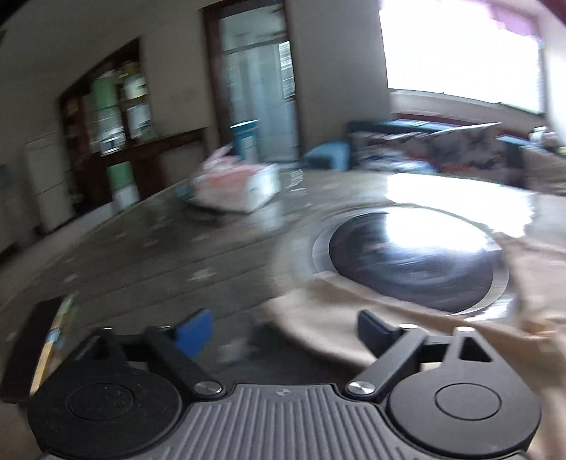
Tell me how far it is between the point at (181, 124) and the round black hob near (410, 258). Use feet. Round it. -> 9
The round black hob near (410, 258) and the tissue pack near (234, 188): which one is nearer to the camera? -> round black hob
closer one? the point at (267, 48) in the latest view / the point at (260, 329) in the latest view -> point at (260, 329) in the latest view
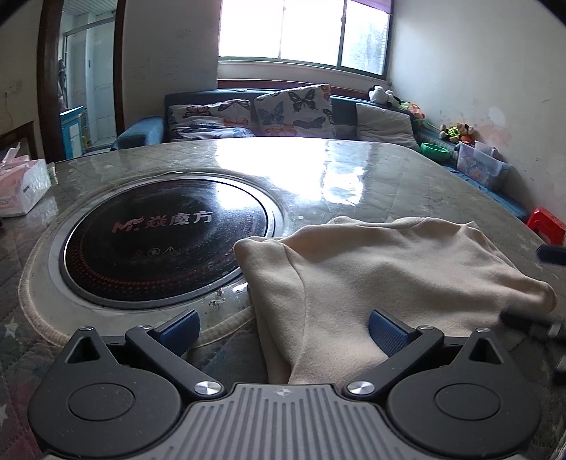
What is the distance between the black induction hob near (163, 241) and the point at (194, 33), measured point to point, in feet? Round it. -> 7
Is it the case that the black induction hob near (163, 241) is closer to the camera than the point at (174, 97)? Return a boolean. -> True
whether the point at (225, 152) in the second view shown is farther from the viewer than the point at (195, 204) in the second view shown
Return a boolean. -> True
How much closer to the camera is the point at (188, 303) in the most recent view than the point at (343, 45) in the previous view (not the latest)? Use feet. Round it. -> 5
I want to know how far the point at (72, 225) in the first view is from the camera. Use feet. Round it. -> 9
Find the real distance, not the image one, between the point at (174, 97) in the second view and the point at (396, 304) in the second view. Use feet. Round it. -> 7
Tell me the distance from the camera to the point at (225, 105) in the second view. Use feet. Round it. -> 5
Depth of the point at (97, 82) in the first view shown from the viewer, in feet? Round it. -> 8
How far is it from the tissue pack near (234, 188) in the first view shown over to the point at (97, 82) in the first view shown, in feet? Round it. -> 14
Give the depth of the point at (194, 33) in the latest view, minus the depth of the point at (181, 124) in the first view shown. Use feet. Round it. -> -3
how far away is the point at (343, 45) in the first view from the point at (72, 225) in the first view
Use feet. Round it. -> 12
